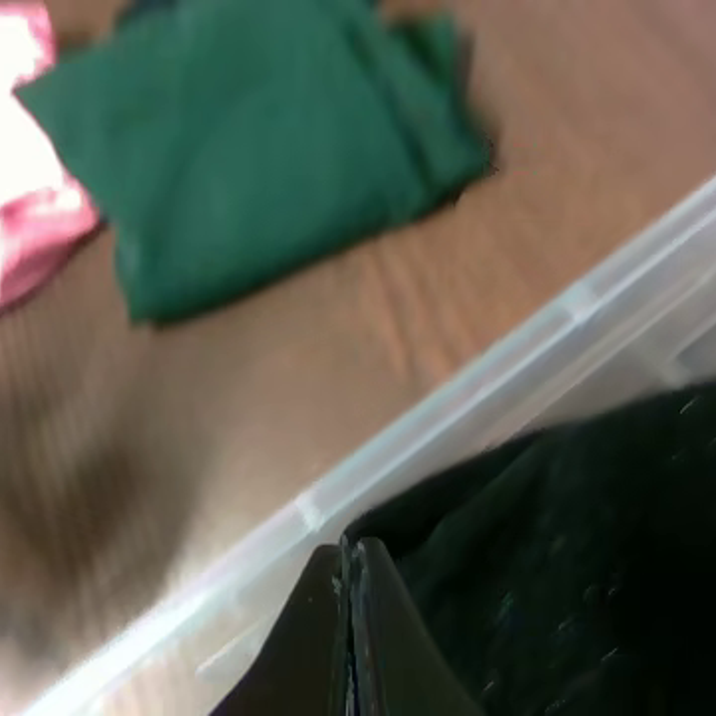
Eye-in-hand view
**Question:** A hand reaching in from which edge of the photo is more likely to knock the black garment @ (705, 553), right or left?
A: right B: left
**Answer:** A

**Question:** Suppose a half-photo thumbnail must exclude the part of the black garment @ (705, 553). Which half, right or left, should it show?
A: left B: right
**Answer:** A

